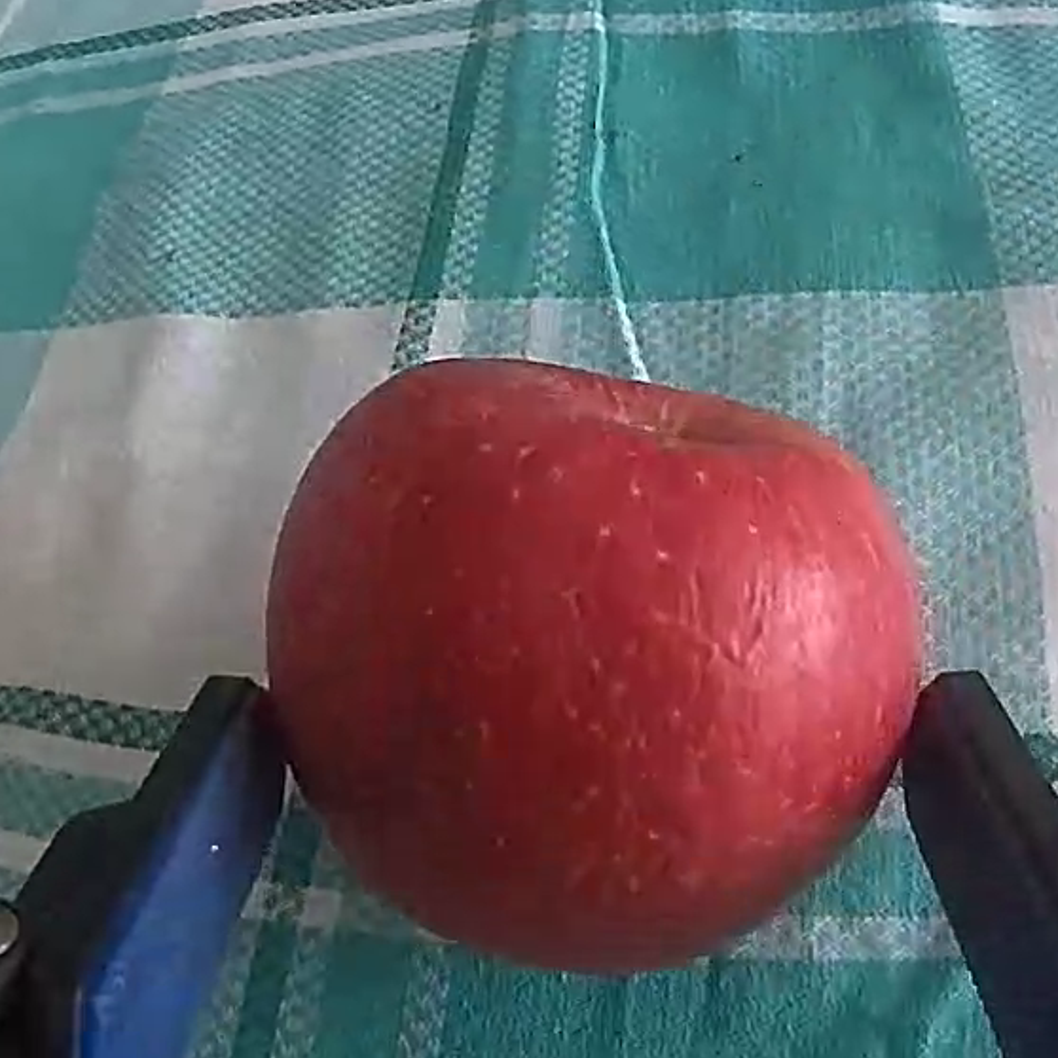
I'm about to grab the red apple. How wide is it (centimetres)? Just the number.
5.8
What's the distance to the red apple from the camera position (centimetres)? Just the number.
9.1
